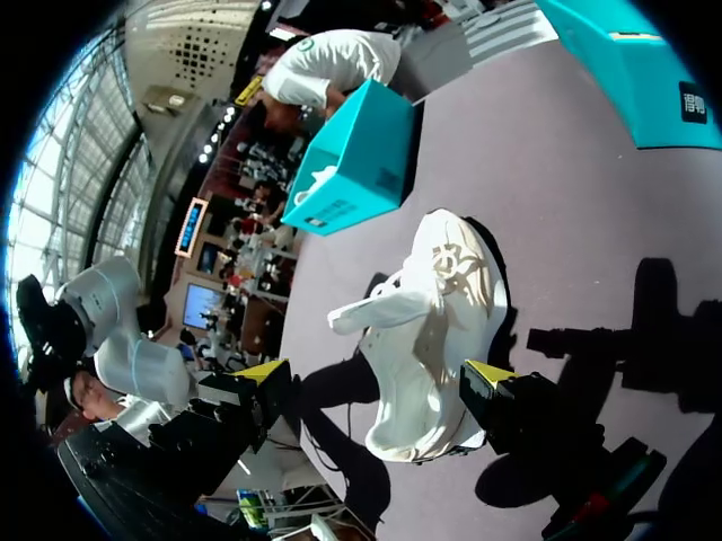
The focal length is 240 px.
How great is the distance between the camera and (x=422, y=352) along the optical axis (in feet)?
0.575

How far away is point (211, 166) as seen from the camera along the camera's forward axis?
170.78 inches

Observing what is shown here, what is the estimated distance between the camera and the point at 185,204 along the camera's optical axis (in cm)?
437.1

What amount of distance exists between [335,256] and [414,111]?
0.428 m

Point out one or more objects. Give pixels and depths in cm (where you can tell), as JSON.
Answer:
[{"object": "shoe", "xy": [434, 327], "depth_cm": 18.6}, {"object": "shoebox", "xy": [632, 56]}]

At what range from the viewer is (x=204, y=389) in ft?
0.197

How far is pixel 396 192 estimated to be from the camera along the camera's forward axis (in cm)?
42.5

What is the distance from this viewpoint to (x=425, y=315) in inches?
7.38

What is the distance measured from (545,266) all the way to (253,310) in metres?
2.691

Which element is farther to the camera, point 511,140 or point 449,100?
point 449,100

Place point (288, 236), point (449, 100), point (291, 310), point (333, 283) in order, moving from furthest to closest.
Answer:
point (288, 236) → point (291, 310) → point (333, 283) → point (449, 100)

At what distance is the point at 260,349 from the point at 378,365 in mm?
2659

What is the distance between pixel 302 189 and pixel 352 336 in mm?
482

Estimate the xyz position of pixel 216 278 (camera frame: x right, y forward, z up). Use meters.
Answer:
(-4.191, 5.177, -0.046)

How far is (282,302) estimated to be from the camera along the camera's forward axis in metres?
2.560

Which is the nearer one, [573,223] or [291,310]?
[573,223]

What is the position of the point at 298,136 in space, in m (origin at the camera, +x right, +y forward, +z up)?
(-1.286, 3.253, 2.298)

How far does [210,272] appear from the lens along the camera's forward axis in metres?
5.090
